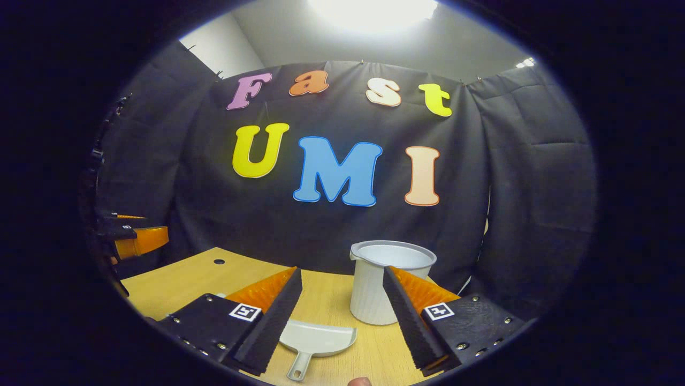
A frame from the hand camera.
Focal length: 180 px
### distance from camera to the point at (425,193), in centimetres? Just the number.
66.2

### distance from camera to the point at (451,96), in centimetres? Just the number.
64.1

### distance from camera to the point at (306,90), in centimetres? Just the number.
66.7

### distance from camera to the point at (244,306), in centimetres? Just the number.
6.4

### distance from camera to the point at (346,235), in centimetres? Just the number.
67.0

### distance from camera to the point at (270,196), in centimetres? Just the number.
68.0

